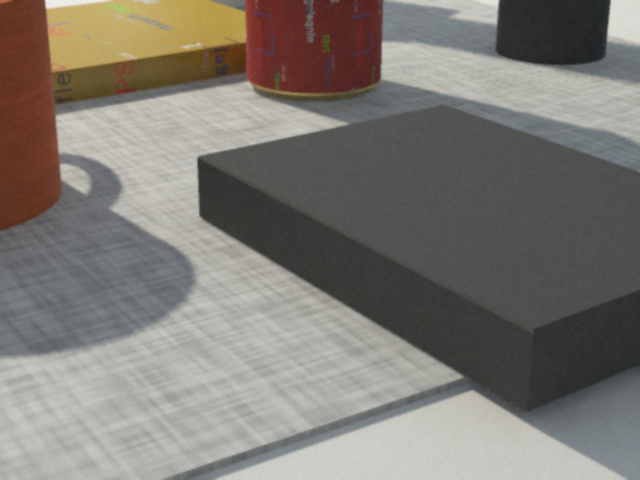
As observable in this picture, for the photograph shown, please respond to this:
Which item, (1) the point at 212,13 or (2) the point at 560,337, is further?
(1) the point at 212,13

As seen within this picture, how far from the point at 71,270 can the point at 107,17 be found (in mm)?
311

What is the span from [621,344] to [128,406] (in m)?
0.13

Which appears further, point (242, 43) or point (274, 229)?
point (242, 43)

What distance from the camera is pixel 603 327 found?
0.957ft

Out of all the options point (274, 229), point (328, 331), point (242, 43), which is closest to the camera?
point (328, 331)

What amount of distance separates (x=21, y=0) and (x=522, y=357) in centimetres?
20.7

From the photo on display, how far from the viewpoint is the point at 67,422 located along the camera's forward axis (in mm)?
280

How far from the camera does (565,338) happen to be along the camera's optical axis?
284mm

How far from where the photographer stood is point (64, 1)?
77.6cm

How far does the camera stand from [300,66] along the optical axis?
0.53 m

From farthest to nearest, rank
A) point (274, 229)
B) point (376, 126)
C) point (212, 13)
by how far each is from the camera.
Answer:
point (212, 13) → point (376, 126) → point (274, 229)

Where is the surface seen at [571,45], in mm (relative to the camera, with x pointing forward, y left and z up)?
(606, -132, 102)

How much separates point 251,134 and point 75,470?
255 mm

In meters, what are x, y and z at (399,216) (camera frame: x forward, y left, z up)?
(0.344, -0.024, 0.007)

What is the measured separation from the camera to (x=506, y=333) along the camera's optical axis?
0.931 ft

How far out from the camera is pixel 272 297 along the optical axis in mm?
346

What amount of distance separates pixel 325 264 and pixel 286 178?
0.140 feet

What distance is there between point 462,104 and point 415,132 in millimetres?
125

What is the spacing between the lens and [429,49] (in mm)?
641

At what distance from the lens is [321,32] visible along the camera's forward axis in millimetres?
526

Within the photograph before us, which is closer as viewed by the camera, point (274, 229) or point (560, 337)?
point (560, 337)

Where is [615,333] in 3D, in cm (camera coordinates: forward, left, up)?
(29.6, -7.6, -2.4)
